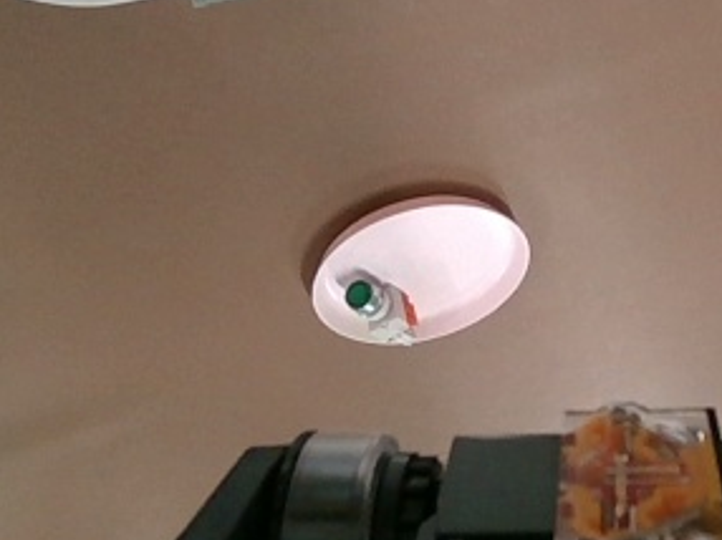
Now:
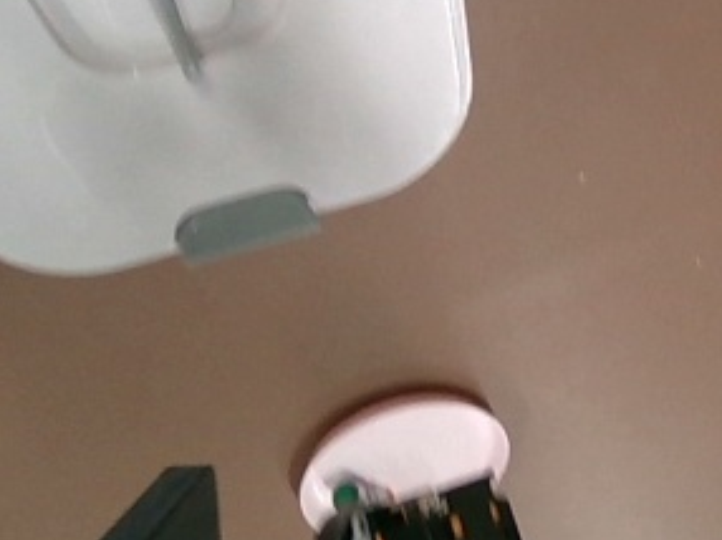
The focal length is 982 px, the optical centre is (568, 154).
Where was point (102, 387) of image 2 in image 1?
[104, 163]
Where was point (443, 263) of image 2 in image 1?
[472, 53]
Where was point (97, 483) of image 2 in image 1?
[101, 265]
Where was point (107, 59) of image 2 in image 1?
out of view
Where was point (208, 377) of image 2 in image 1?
[217, 160]
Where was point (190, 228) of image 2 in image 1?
out of view
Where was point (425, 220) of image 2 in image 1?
[456, 2]
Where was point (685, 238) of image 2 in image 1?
out of view
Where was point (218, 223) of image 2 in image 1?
out of view
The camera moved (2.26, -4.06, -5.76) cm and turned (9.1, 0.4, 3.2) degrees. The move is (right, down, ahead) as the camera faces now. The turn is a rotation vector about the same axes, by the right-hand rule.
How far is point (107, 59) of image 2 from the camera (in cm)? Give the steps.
In image 1: out of view, so can't triangulate
Depth ≈ 39.1 cm
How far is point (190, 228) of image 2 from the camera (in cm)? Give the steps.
In image 1: out of view, so can't triangulate
Depth ≈ 45.0 cm
